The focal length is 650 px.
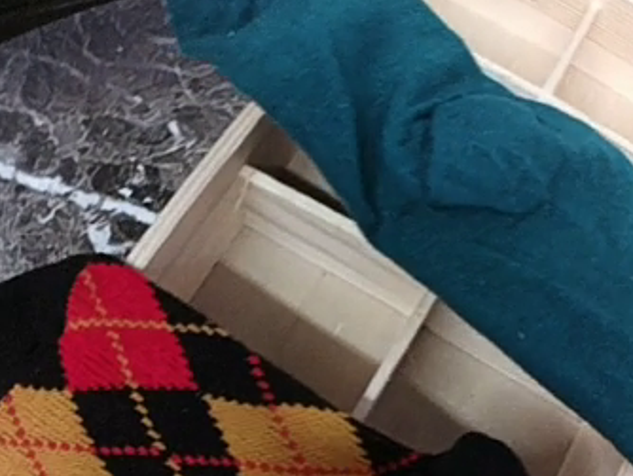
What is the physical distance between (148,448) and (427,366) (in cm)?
10.8

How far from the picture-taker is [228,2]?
19.0cm

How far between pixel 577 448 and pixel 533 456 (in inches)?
0.63

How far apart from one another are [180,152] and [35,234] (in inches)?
2.64

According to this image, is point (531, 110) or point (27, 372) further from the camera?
point (531, 110)

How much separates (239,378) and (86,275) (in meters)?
0.05

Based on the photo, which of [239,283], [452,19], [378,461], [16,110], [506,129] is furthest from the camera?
[452,19]

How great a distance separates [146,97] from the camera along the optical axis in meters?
0.27

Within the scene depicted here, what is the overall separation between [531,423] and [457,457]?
0.08 m

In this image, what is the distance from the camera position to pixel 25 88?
0.894ft

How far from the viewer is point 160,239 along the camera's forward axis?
18.5cm

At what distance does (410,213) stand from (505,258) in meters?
0.03

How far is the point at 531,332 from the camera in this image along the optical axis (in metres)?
0.17

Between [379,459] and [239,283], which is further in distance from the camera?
[239,283]

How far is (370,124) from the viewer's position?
0.19 metres

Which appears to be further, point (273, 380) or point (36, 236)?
point (36, 236)

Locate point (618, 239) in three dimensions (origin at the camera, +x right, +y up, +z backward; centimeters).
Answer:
(9.2, 0.1, -18.3)

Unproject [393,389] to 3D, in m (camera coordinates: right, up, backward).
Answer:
(0.027, -0.053, -0.221)

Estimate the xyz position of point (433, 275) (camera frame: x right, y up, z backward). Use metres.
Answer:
(0.032, -0.010, -0.176)

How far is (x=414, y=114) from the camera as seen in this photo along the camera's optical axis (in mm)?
191

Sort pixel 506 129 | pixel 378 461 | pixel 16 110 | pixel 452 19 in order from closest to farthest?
pixel 378 461 < pixel 506 129 < pixel 16 110 < pixel 452 19

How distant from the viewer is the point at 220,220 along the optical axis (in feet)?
0.71

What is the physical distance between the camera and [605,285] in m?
0.18
